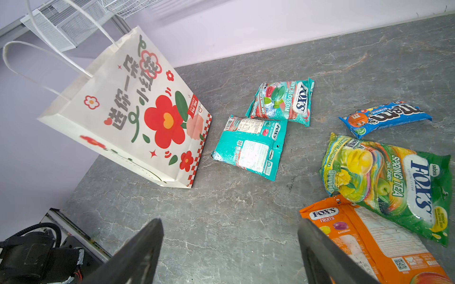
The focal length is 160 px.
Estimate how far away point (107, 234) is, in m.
0.424
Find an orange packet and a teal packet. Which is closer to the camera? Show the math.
Orange packet: pixel (386, 250), depth ~ 19.8 cm
Teal packet: pixel (248, 148), depth ~ 36.3 cm
Comparison: 19.8 < 36.3
Closer: orange packet
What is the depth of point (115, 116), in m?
0.247
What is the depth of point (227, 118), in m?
0.481
